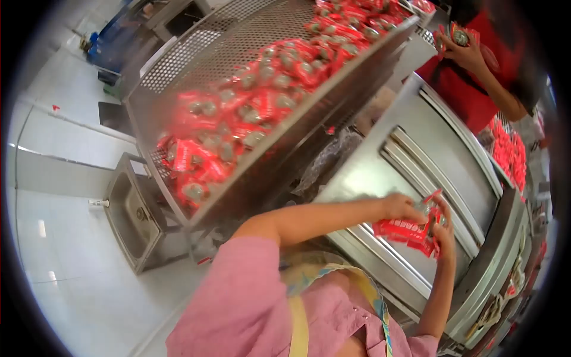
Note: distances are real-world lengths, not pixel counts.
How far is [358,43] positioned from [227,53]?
519mm

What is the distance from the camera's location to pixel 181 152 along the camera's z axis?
1.449 ft

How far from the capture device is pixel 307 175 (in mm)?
1260

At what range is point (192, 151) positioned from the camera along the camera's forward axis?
0.46 meters

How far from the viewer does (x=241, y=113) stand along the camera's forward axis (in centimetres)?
47.0

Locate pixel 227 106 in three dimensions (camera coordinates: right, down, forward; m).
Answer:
(-0.163, -0.184, 0.461)

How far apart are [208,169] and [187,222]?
0.14 metres

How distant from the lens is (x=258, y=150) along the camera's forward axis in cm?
38.0

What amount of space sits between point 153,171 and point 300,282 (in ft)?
1.51

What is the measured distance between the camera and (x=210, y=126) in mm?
469

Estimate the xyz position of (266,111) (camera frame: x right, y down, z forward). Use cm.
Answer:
(-5.1, -15.8, 44.8)

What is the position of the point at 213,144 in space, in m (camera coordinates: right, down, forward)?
(-0.193, -0.078, 0.451)

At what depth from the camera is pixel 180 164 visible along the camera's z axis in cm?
44.0

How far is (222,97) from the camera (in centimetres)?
46.8

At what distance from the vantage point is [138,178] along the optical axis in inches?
28.00
